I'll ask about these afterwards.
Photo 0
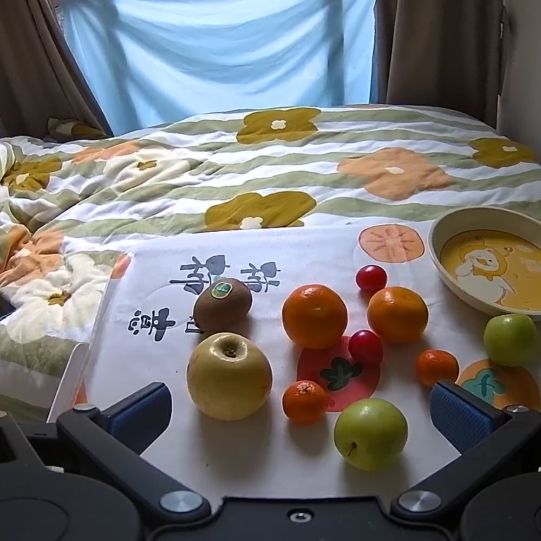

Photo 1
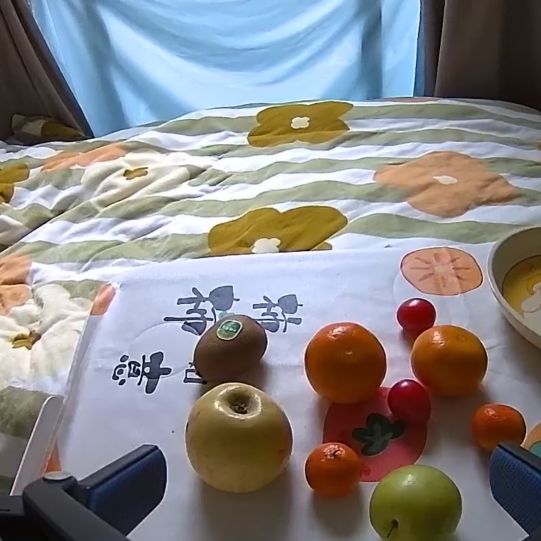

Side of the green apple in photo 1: right.
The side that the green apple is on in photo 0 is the right.
